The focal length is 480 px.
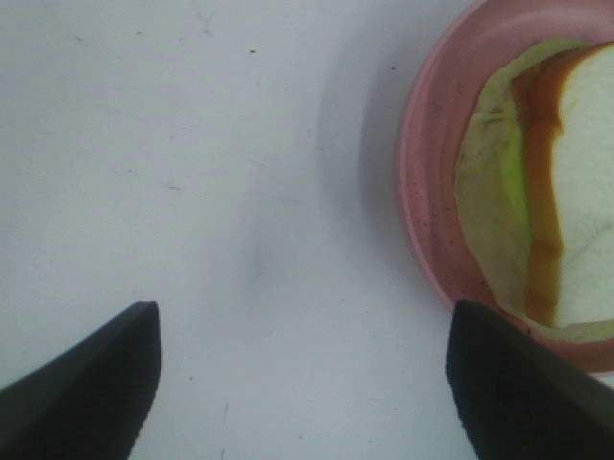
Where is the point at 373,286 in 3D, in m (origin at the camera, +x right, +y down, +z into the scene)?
(0.037, 0.041, 0.263)

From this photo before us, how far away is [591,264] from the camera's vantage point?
22.8 centimetres

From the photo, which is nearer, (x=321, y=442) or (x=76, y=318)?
(x=76, y=318)

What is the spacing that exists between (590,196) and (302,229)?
0.14 m

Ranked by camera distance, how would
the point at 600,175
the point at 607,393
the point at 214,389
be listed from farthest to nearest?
the point at 214,389, the point at 600,175, the point at 607,393

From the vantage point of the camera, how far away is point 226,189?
247mm

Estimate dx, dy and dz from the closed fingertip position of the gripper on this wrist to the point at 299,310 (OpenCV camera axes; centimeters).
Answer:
(-0.4, 2.2, 13.6)

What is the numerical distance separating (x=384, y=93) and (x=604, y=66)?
10.3cm

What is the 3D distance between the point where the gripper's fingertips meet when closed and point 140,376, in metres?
0.04

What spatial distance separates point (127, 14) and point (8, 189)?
3.97 inches

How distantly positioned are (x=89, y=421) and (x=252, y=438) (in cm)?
19.1

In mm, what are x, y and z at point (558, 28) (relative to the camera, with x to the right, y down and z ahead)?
(135, -98, 259)

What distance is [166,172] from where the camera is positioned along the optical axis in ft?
0.79

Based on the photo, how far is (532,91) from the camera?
0.761 feet

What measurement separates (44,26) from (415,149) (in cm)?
19.1

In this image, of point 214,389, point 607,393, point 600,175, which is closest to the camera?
point 607,393

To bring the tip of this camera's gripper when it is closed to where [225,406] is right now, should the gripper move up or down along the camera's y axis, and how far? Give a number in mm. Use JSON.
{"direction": "down", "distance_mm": 70}

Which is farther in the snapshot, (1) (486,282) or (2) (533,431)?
(1) (486,282)

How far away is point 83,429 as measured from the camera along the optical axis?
80 mm

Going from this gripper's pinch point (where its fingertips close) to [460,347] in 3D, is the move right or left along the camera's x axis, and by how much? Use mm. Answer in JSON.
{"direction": "right", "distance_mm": 36}

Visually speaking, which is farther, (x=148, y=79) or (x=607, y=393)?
(x=148, y=79)

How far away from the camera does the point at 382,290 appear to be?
10.39 inches

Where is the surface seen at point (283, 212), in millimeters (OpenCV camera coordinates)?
(-12, 0, 253)

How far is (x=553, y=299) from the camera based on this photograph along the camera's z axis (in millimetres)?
226

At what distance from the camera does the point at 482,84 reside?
0.825ft

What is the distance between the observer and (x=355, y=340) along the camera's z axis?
26.2 cm

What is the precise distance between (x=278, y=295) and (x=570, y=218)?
0.481 feet
